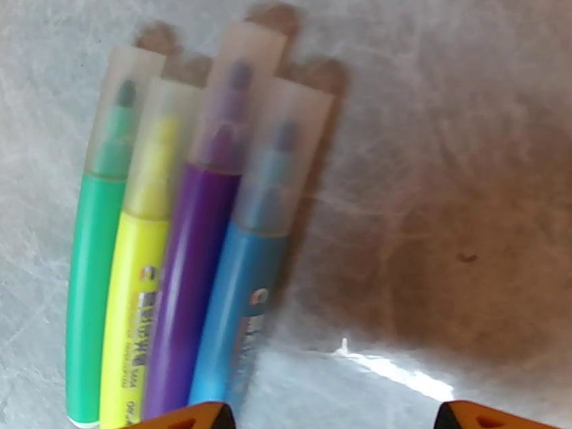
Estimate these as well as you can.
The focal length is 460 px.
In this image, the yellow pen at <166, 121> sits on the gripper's left.
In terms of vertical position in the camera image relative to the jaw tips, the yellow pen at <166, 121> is further up.
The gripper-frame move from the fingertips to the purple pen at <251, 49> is 0.020m left, 0.065m up and 0.053m forward.
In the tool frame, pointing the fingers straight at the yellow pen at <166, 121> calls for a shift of 0.041m left and 0.050m up.
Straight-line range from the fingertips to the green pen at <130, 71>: 0.100m.
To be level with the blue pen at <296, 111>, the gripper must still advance 0.045m.
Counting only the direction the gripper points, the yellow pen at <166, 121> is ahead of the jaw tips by 0.044m.
